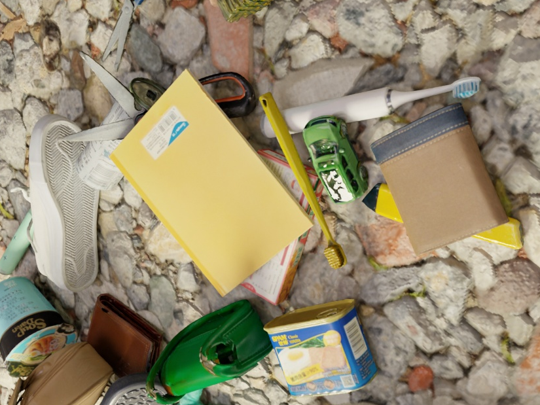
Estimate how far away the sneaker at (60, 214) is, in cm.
80.4
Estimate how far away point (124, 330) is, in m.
0.813
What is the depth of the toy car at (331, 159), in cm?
58.6
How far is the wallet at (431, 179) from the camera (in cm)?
53.4
